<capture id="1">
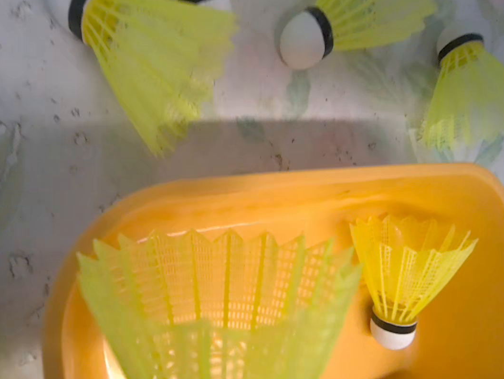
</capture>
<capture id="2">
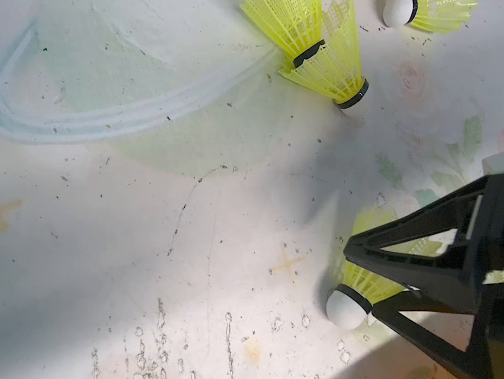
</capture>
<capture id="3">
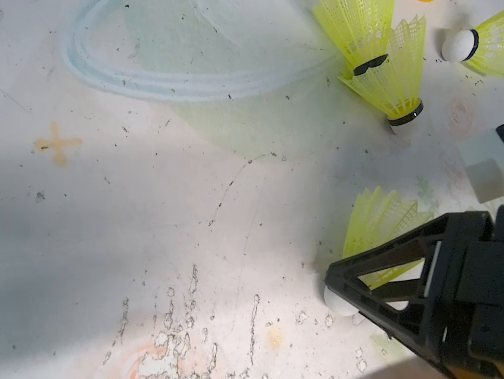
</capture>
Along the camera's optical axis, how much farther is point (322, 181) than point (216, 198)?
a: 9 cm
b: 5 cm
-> b
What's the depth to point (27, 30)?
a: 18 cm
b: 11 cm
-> a
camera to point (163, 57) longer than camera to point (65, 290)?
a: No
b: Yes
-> b
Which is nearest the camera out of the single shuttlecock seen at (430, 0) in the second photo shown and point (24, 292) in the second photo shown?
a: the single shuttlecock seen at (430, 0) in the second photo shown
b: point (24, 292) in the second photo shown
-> b
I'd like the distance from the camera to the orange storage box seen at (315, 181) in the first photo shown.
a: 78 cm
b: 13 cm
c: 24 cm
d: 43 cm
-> b
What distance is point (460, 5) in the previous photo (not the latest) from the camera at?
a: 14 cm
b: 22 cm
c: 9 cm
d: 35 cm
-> d
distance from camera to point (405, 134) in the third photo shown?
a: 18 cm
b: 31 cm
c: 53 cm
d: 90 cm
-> b
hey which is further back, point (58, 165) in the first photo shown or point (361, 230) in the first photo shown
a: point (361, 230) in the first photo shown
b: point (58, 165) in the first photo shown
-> a
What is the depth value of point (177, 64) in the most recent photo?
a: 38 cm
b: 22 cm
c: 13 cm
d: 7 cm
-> b
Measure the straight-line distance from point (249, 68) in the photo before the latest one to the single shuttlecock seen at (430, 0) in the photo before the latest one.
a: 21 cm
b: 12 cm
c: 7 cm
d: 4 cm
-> a
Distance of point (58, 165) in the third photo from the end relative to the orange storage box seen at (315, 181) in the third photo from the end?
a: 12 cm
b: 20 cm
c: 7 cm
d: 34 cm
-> a
